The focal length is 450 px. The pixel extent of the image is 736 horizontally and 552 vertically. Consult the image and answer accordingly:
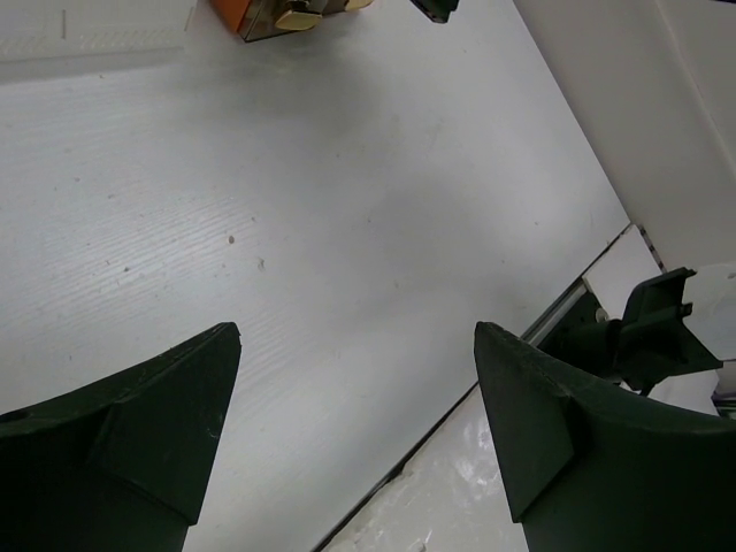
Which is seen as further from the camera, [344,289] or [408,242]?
[408,242]

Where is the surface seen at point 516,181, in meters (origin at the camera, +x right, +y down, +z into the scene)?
(0.173, -0.120, 0.531)

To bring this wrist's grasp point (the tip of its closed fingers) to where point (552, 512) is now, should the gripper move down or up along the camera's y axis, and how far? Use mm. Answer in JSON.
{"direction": "down", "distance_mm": 28}

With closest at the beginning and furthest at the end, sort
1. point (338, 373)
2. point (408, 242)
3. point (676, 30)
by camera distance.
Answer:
point (338, 373) → point (408, 242) → point (676, 30)

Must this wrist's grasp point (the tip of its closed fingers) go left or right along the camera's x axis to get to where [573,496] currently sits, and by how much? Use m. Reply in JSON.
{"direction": "right", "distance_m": 0.040}

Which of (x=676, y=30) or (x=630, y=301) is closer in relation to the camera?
(x=630, y=301)

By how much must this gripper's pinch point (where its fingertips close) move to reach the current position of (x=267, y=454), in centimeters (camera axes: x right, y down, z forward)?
(-6.2, 9.6, 14.3)

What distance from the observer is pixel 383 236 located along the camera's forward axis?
396 mm

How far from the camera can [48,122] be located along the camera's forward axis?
273 millimetres

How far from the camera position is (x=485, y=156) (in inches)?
20.06

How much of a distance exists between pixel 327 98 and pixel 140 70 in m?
0.152

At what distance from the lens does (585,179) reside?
626 millimetres

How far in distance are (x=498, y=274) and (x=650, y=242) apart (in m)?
0.357

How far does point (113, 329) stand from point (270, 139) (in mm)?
185

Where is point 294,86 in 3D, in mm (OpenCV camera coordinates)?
(-66, -168, 386)

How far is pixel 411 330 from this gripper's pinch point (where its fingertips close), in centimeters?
24.0

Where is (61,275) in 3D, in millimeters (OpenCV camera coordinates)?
(-178, -4, 256)

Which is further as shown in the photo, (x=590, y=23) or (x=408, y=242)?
(x=590, y=23)

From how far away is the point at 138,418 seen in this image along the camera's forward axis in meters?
0.087

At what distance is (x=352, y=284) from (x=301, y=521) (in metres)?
0.173

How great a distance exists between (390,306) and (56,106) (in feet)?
0.883

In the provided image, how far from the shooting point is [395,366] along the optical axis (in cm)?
36.6

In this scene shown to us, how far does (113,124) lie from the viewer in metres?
0.294

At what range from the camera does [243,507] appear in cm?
27.6

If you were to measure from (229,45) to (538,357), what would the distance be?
14.30 inches

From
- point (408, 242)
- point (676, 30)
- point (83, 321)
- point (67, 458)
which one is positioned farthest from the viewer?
point (676, 30)

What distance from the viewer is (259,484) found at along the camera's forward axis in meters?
0.285
